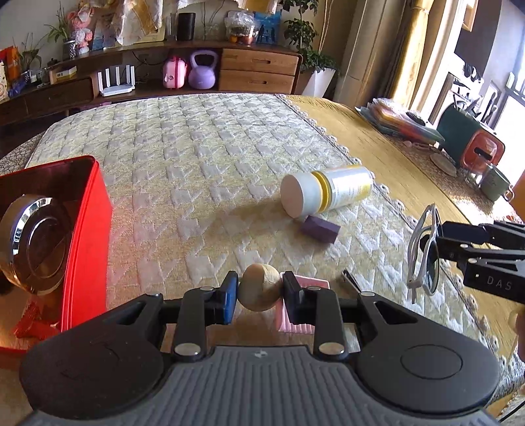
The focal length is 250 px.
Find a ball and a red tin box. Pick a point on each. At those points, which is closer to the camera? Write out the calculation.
Ball: at (259, 286), depth ~ 14.0 cm
Red tin box: at (75, 181), depth ~ 19.5 cm
Comparison: 14.0 < 19.5
Closer to the camera: ball
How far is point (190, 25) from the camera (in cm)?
121.9
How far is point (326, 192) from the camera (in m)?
0.24
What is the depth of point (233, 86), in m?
1.41
